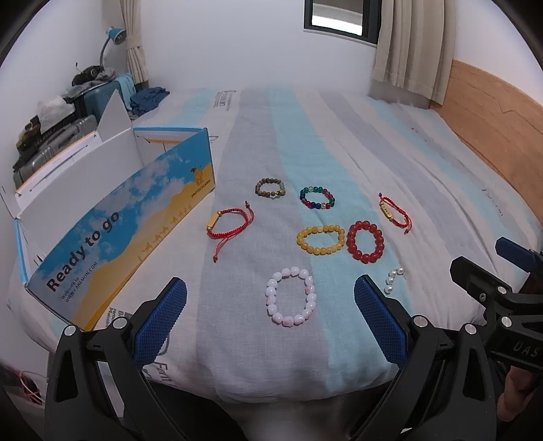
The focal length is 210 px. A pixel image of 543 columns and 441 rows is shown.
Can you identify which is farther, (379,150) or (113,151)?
(379,150)

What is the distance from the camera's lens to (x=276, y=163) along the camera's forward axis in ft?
1.54

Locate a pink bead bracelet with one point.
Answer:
[291, 297]

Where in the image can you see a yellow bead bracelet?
(320,240)

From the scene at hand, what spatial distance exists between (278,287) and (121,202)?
217 millimetres

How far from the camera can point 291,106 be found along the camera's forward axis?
0.87 metres

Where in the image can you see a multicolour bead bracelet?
[317,197]

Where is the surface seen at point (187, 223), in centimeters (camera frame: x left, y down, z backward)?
(13.1, 0.1, -31.7)

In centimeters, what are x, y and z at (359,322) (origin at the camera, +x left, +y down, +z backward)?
(-11.1, 12.2, -21.8)

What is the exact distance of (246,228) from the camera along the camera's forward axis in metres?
0.31

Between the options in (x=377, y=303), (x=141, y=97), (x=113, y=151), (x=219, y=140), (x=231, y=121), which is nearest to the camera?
(x=377, y=303)

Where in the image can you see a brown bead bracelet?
(270, 188)

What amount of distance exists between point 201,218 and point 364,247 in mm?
266

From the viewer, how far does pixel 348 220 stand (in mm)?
339

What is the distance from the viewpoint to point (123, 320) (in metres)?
0.06

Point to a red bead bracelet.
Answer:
(365, 241)

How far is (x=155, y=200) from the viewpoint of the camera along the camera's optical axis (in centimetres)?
25.3

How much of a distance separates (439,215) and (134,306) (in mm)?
592

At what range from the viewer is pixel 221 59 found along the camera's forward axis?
0.93 meters

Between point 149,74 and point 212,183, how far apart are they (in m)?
1.20

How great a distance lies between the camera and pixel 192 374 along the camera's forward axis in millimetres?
170

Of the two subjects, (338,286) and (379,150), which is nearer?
(338,286)
